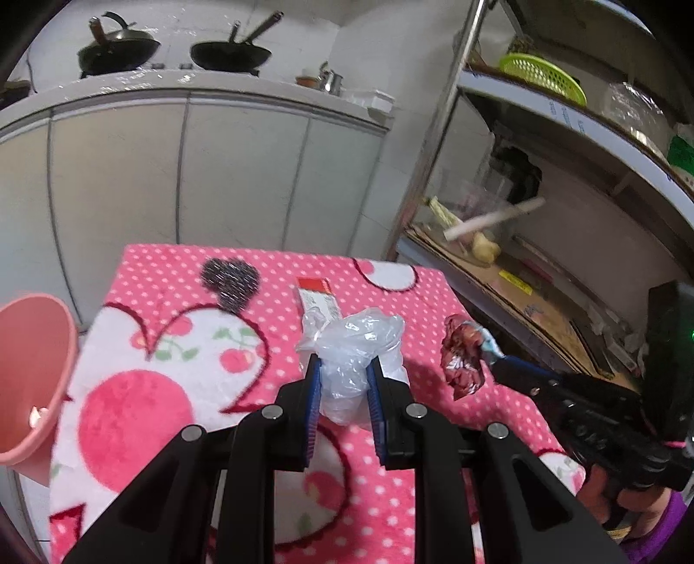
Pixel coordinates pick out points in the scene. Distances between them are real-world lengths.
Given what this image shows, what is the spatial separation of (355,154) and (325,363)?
984 millimetres

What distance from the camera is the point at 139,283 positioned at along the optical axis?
0.247 meters

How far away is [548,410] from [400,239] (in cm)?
49.6

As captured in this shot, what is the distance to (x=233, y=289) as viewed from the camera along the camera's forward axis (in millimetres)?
261

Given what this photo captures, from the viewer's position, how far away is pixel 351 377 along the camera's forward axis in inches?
4.70

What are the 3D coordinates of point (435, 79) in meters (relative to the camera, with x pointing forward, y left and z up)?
(0.714, -0.336, 0.803)

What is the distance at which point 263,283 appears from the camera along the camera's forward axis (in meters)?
0.322

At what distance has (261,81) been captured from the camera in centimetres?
52.9

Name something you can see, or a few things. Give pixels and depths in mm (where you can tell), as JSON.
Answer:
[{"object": "dark steel scrubber", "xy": [232, 282], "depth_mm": 263}, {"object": "pink dotted tablecloth", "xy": [182, 278], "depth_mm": 280}, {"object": "pink bin", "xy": [31, 373]}, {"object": "metal shelf rack", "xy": [578, 124]}, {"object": "crumpled clear plastic bag", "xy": [356, 343]}, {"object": "red-and-white flat packet", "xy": [319, 297], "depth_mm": 295}]

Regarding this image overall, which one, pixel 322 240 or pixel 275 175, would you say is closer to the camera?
pixel 275 175

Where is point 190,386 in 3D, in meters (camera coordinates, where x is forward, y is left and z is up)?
(0.187, 0.129, -0.076)

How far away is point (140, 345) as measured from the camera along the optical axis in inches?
7.61

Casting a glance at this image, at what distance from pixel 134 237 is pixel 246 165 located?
39.3 cm

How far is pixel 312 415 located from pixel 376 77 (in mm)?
1280

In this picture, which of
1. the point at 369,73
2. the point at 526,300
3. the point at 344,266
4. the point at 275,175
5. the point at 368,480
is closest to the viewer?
the point at 368,480

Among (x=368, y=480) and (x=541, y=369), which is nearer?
(x=541, y=369)

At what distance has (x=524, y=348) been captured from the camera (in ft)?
1.351

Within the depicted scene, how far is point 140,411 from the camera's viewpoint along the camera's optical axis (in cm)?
14.9
